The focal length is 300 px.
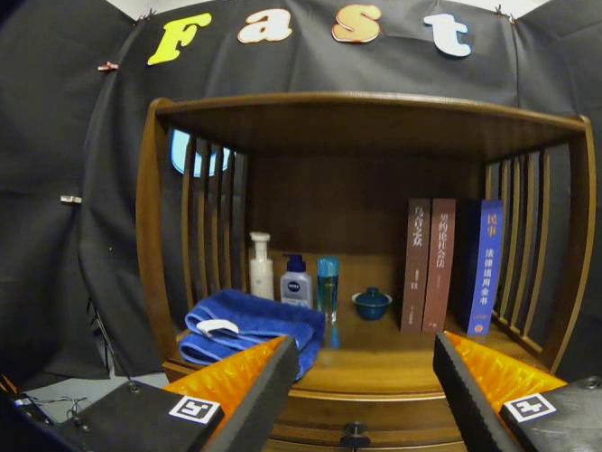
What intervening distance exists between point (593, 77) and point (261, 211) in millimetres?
1134

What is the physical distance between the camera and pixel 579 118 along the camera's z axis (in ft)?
0.69

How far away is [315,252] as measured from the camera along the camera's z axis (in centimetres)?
63.8

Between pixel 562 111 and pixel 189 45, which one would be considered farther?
pixel 189 45

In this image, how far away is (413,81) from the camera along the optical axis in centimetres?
86.5

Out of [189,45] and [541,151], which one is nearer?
[541,151]

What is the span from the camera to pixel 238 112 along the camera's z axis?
321 mm

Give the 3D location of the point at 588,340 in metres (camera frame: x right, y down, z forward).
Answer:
(0.814, 0.418, 0.488)

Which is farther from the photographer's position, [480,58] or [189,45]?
[189,45]

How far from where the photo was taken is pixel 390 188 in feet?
1.94

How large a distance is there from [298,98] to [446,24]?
43.78 inches

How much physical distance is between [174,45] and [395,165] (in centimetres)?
119.5

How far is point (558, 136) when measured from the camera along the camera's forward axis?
0.25 metres

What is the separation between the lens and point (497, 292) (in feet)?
1.52

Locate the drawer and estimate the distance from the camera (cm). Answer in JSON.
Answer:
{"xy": [360, 409], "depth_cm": 28.2}

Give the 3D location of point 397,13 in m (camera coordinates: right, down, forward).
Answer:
(0.329, -1.006, 0.859)

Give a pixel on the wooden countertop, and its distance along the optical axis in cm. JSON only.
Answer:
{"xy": [369, 372], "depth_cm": 34.1}

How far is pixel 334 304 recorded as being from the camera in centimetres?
52.7

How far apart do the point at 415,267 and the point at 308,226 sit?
0.27 metres
